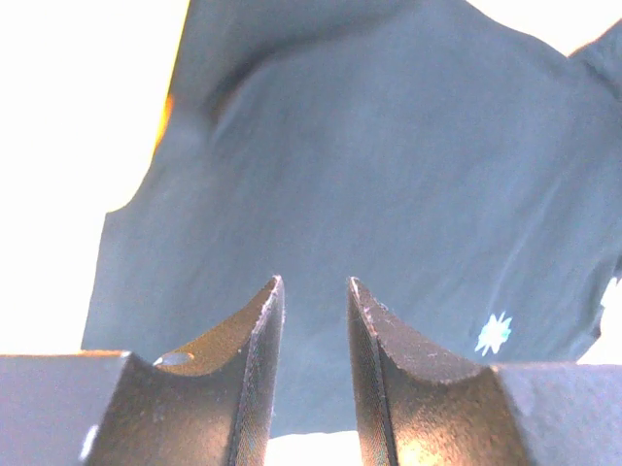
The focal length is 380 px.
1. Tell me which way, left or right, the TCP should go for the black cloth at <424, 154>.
right
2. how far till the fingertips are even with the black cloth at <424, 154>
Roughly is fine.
about 23 centimetres
